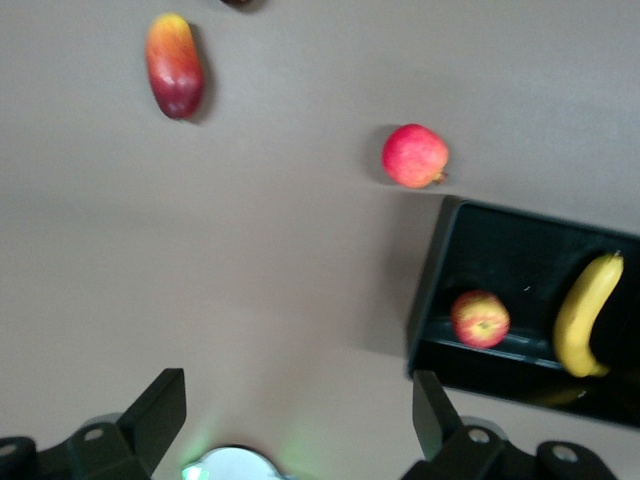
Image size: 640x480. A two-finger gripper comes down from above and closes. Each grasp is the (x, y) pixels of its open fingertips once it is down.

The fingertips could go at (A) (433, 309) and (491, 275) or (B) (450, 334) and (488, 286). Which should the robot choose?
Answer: B

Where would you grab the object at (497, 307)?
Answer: [[446, 331], [506, 300]]

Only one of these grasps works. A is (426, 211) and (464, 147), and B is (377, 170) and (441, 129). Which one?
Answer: B

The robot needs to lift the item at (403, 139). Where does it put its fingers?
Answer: [[396, 189], [433, 123]]

